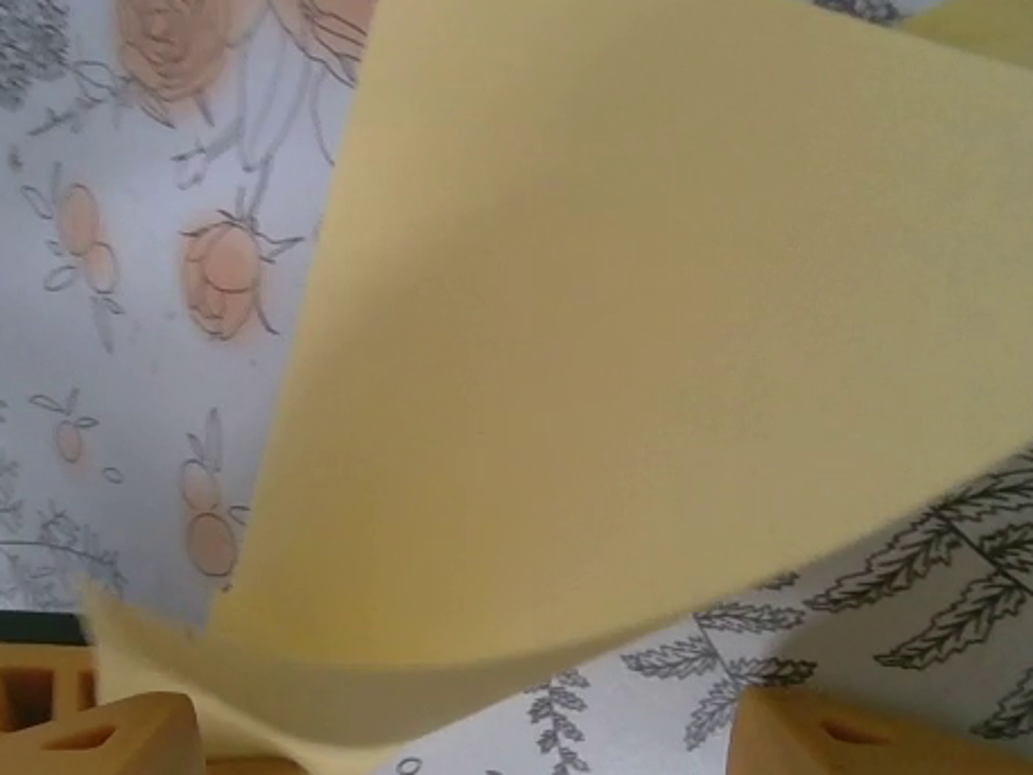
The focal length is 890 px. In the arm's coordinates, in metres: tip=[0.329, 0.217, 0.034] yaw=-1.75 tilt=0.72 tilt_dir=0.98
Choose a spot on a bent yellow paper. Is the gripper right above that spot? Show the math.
Bent yellow paper: at (686, 346)
Where the gripper would land: (548, 679)
Gap right in the picture: about 0.015 m
Gap up in the picture: about 0.041 m
Picture right, in the arm's axes = (cos(yaw), sin(yaw)) = (cos(-1.75), sin(-1.75)) = (-0.178, -0.984)
Picture up, in the arm's axes = (-sin(yaw), cos(yaw)) = (0.984, -0.178)
Move = gap right * picture right + gap up * picture up = 0.015 * (-0.178, -0.984) + 0.041 * (0.984, -0.178) = (0.038, -0.022) m
Goal = tip + move = (0.329, 0.217) + (0.038, -0.022) = (0.367, 0.195) m
Length of the move = sqrt(0.038^2 + (-0.022)^2) = 0.044 m
Lined up (within 0.02 m)? 0.044 >= 0.02, so no
